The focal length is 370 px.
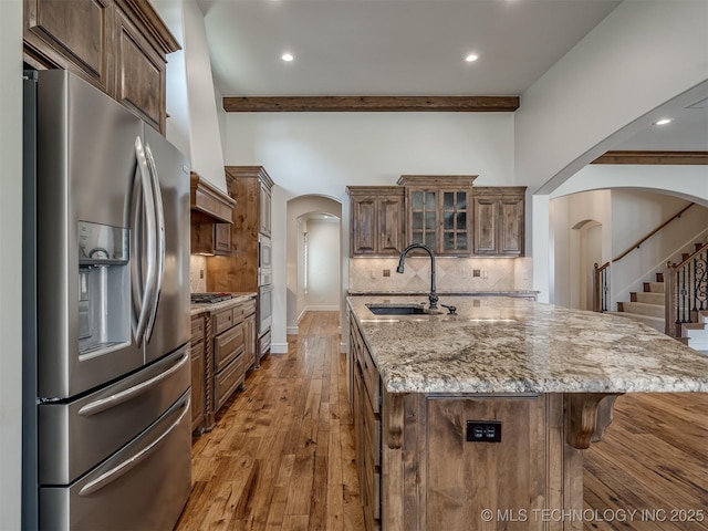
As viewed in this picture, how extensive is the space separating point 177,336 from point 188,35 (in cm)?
261

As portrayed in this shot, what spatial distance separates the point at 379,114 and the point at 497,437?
4875mm

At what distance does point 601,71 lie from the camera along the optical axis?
136 inches

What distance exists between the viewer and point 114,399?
3.96 feet

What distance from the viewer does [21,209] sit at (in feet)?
3.38

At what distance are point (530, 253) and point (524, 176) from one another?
1.05 meters

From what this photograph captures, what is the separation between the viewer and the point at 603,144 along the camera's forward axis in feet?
11.6

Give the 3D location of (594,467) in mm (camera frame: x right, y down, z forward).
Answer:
(1441, 1209, 2215)

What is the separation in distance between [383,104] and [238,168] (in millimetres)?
2142

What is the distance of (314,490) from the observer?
2016 millimetres

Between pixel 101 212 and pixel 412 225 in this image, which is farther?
pixel 412 225

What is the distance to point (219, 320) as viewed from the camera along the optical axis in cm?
291

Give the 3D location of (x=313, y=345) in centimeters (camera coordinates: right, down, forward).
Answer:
(-63, 125, 575)

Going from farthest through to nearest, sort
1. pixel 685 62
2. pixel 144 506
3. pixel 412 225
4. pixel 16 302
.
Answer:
pixel 412 225, pixel 685 62, pixel 144 506, pixel 16 302

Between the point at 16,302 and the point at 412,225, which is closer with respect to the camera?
the point at 16,302

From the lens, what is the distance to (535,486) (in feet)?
3.92

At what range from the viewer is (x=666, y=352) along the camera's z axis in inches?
43.6

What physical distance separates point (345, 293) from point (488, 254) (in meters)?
2.03

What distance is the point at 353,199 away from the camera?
16.1ft

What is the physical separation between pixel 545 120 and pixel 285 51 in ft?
10.2

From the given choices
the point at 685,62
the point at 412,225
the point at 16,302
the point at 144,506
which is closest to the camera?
the point at 16,302

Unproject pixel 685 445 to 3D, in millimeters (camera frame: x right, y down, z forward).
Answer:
(2225, 1207, 2484)
